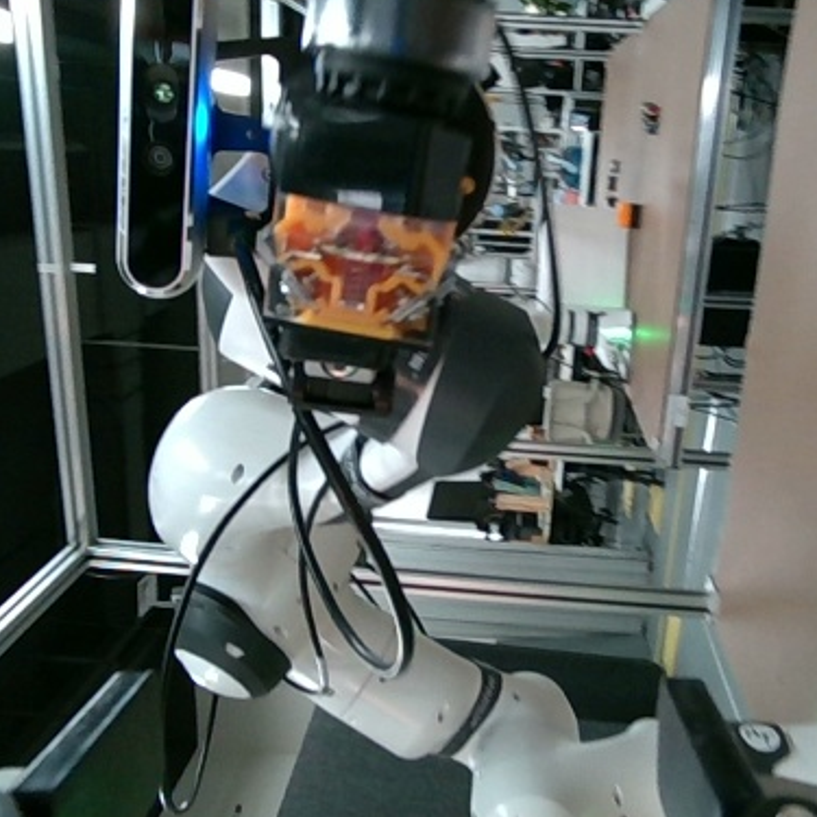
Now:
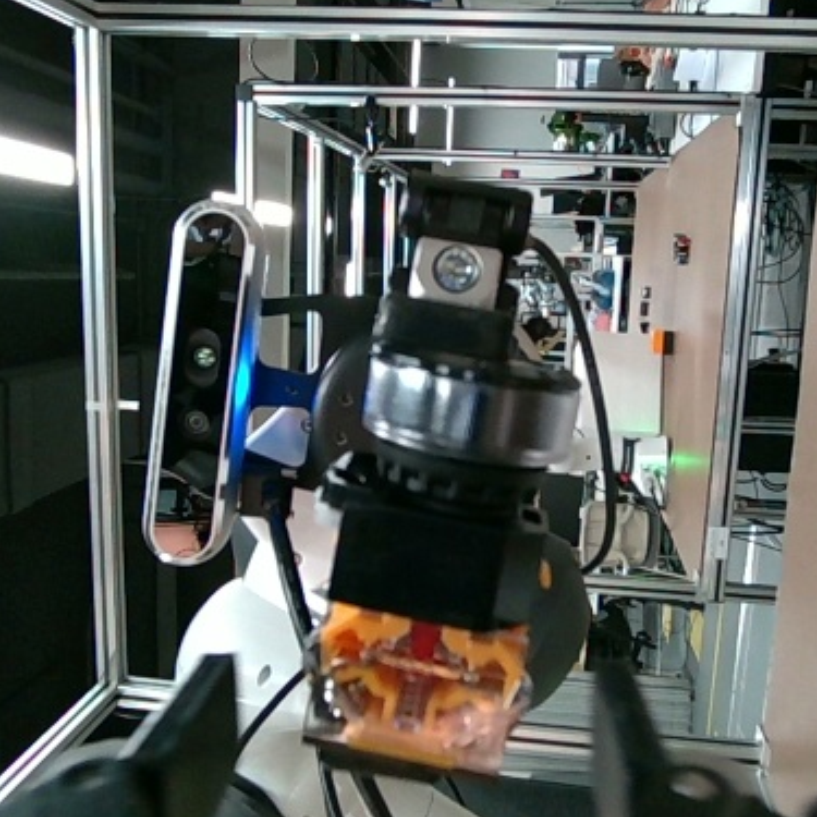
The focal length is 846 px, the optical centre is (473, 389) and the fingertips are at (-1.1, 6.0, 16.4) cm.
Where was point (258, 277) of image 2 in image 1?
[211, 22]
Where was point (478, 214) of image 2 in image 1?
out of view
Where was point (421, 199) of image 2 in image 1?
out of view
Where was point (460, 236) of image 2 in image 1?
out of view
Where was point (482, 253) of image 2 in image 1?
out of view
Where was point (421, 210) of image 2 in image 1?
out of view
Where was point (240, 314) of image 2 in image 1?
[195, 45]
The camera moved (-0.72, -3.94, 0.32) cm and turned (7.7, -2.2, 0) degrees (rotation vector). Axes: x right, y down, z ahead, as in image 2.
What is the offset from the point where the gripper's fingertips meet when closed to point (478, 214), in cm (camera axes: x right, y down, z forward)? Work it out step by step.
Match in image 1: out of view, so can't triangulate
Depth ≈ 17.1 cm
Right of the camera = (x − centre x) × depth ÷ focal length = (478 − 473) × 17.1 ÷ 846 = 0.1 cm
Down from the camera = (y − centre y) × depth ÷ focal length = (214 − 389) × 17.1 ÷ 846 = -3.5 cm
From the fingertips = (right, down, depth) − fingertips = (0.1, -3.5, 17.1) − (-1.1, 6.0, 16.4) = (1.2, -9.5, 0.7) cm
Is that point where the fingertips would close? no
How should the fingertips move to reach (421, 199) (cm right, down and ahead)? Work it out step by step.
Match in image 1: out of view, so can't triangulate
Depth ≈ 17.3 cm
Right of the camera = (x − centre x) × depth ÷ focal length = (421 − 473) × 17.3 ÷ 846 = -1.1 cm
Down from the camera = (y − centre y) × depth ÷ focal length = (199 − 389) × 17.3 ÷ 846 = -3.9 cm
From the fingertips = (right, down, depth) − fingertips = (-1.1, -3.9, 17.3) − (-1.1, 6.0, 16.4) = (0.0, -9.9, 0.9) cm
Is that point where the fingertips would close? no
